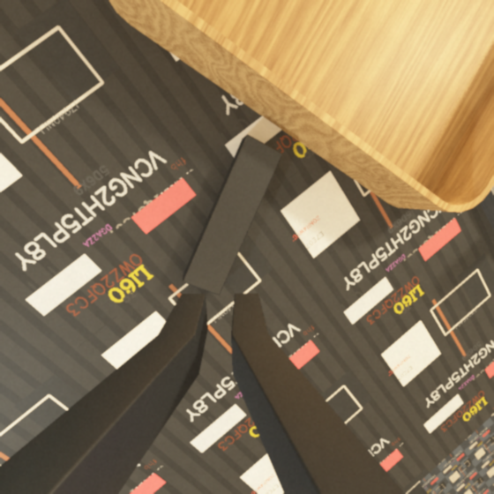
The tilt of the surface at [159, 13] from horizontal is 90°.
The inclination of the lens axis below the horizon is 73°.
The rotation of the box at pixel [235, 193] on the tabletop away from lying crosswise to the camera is 65°.
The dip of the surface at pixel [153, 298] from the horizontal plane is 0°.
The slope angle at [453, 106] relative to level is 0°.
